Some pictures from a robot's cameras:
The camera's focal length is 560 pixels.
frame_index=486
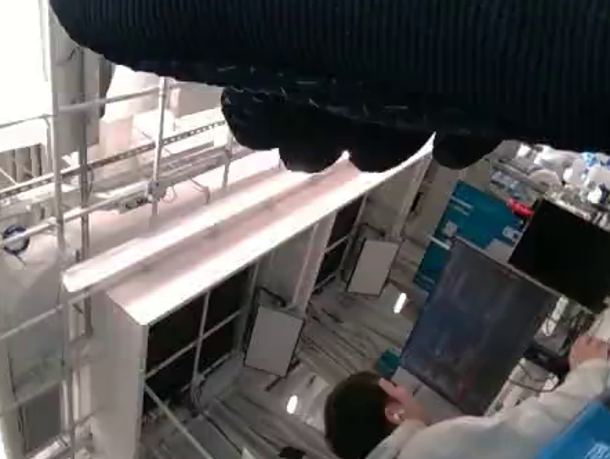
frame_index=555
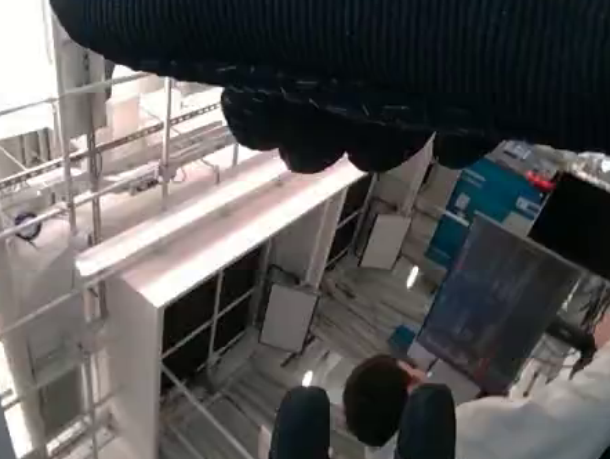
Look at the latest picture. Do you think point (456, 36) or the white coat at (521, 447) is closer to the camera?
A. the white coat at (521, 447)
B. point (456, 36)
B.
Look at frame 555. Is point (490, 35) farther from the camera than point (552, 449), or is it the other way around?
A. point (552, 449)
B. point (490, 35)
A.
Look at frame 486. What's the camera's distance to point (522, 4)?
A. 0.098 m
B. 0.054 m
B.
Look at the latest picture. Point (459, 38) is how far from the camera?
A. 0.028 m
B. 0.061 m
B.
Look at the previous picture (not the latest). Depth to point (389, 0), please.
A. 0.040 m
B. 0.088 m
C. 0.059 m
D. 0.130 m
C.
